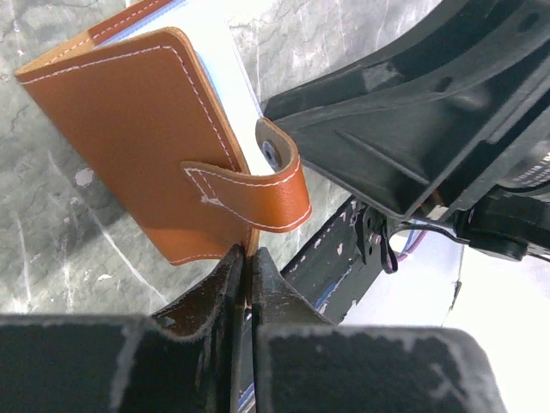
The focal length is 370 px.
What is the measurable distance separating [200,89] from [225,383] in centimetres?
7.3

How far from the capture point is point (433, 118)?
16.3 centimetres

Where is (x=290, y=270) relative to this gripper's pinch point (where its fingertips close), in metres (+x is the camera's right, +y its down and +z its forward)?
(0.022, 0.030, 0.134)

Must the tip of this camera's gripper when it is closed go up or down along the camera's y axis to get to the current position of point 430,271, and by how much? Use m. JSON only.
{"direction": "down", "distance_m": 0.089}

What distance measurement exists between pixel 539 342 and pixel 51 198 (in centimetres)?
108.5

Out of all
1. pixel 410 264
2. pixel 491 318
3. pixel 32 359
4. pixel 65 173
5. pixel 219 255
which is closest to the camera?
pixel 32 359

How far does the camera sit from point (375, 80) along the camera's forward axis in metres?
0.19

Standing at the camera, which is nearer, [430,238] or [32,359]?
[32,359]

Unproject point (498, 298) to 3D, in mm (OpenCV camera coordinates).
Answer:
(571, 236, 952)

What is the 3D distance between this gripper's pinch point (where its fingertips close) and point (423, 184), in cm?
8.8

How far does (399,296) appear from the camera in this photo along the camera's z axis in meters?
0.51

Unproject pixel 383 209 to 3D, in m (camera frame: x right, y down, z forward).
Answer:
(0.053, 0.002, 0.184)

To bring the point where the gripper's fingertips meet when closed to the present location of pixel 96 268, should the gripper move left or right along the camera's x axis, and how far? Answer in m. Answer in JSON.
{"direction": "left", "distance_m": 0.068}

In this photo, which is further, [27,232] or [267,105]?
[267,105]

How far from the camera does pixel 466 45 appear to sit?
6.85 inches

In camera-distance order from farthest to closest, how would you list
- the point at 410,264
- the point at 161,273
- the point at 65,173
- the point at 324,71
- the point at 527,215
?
the point at 410,264, the point at 527,215, the point at 324,71, the point at 161,273, the point at 65,173

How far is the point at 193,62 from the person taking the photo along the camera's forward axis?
0.09 m

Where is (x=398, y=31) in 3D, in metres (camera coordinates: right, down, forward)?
(0.108, -0.153, 0.326)

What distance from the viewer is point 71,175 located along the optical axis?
0.466 feet

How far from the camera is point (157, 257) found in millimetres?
184

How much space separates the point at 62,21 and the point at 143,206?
7.2 cm

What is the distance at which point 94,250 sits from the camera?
0.16 m

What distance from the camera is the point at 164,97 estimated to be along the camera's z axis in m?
0.10

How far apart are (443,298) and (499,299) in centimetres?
30.7

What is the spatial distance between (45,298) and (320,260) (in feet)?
0.70

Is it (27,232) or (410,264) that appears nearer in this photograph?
(27,232)

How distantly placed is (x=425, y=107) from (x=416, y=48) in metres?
0.04
